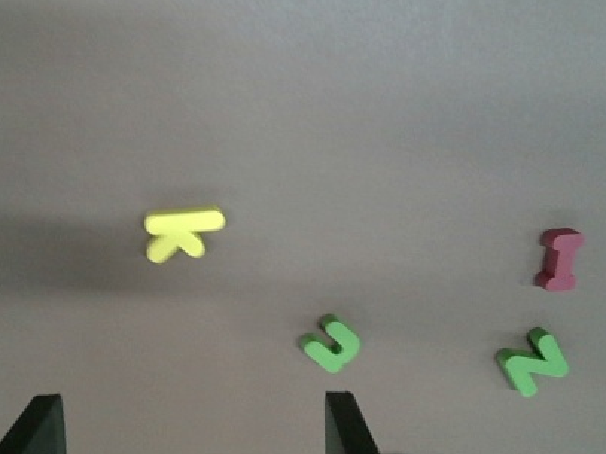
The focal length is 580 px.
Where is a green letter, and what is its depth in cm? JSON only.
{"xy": [328, 344], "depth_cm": 29.0}
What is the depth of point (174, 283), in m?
0.267
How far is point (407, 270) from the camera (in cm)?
28.4
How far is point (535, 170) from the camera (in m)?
0.276
